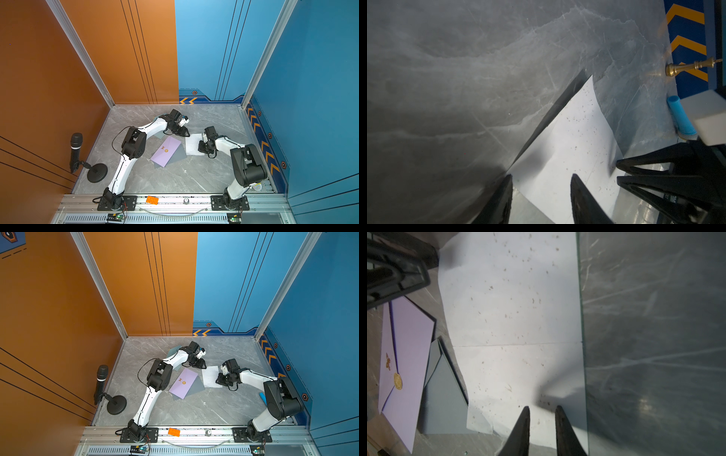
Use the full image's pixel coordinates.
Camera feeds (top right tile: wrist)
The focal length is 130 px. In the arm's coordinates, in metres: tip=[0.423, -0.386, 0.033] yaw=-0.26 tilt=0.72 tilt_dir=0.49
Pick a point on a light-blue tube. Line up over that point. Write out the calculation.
Light-blue tube: at (679, 116)
Going straight down, the gripper lands at: (533, 172)
Offset right in the image ≈ 0.425 m
Offset up in the image ≈ 0.035 m
Image right, in the arm's axes = (cos(yaw), sin(yaw)) = (cos(-0.26), sin(-0.26)) = (0.966, -0.257)
Image up, in the arm's axes = (-sin(yaw), cos(yaw)) = (0.257, 0.966)
Move = offset right × image right + offset up × image up = 0.425 × (0.966, -0.257) + 0.035 × (0.257, 0.966) = (0.420, -0.075) m
Target = tip + move = (0.423, -0.386) + (0.420, -0.075) = (0.843, -0.461) m
Distance to move = √(0.420² + (-0.075)²) = 0.427 m
Lined up to begin with (within 0.02 m)? 0.427 ≥ 0.02, so no
